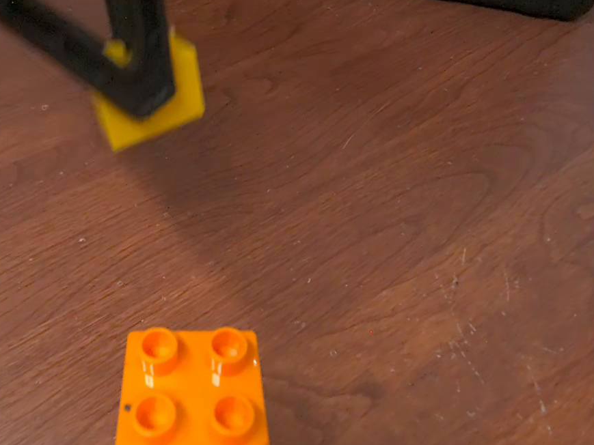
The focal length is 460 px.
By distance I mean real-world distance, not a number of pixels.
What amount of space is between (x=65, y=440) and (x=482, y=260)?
0.183 meters

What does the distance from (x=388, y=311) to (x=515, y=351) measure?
4.7cm

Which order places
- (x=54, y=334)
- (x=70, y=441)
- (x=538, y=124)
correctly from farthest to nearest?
1. (x=538, y=124)
2. (x=54, y=334)
3. (x=70, y=441)

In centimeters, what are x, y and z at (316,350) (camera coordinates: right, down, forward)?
(0.6, 4.6, 17.6)

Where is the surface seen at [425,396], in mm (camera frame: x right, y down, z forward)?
(43, 58, 172)

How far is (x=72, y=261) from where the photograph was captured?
181mm

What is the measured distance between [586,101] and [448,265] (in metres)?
0.179

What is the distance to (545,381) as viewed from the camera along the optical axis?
0.186 m

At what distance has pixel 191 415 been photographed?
0.087 metres

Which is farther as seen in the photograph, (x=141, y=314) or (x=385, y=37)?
(x=385, y=37)

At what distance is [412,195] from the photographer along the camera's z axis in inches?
9.60

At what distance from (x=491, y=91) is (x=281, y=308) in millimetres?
213

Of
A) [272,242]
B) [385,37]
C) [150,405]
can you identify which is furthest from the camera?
[385,37]

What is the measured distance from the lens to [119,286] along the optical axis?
6.96 inches

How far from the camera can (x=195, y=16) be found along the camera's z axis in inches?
13.76

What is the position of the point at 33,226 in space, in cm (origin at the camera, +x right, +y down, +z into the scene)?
(-12.0, 0.1, 18.9)

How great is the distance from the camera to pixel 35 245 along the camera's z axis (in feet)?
0.601

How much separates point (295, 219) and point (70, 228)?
0.103 metres

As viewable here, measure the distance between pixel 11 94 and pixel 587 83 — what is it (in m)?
0.360

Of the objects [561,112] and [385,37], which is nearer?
[561,112]

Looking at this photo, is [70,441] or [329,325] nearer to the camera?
[70,441]

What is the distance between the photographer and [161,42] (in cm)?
11.3

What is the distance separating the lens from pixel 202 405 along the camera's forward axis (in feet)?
0.294
